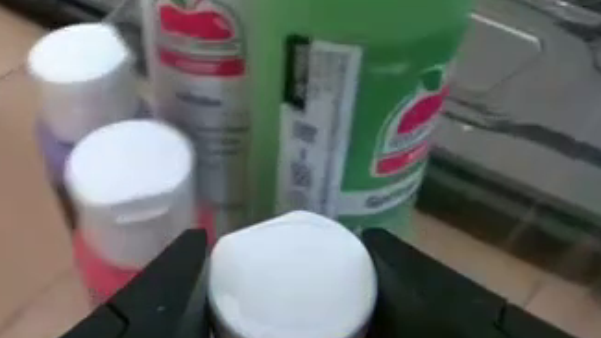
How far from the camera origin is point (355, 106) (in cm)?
13.8

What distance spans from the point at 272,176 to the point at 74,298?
10.2 centimetres

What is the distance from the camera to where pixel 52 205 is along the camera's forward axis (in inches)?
9.67

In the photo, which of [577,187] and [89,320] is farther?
[577,187]

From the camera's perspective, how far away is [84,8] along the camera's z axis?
13.47 inches

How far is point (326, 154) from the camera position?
0.490 ft

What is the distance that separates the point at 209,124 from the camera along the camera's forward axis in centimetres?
18.8

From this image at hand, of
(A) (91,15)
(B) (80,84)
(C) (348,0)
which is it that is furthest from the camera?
(A) (91,15)

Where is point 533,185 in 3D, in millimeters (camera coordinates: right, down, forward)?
(95, 7, 264)

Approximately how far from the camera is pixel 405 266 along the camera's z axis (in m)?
0.091

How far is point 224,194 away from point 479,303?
5.45 inches

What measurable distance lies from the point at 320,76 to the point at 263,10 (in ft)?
0.066

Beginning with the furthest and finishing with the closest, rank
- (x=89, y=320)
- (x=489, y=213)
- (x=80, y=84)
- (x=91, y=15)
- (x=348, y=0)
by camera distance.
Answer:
(x=91, y=15) → (x=489, y=213) → (x=80, y=84) → (x=348, y=0) → (x=89, y=320)

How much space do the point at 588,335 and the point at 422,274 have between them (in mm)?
156

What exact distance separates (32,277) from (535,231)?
19.5 cm

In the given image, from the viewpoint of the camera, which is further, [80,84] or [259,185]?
[259,185]

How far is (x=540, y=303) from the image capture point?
0.224 meters

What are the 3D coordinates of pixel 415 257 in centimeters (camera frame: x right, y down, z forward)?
(1.7, 1.3, 9.5)

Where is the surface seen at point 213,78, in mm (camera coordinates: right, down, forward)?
(-26, -27, 176)

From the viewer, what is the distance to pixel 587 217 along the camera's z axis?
25.3 centimetres

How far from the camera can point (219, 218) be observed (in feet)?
0.711

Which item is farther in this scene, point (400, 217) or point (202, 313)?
point (400, 217)

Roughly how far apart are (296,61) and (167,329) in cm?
8.0
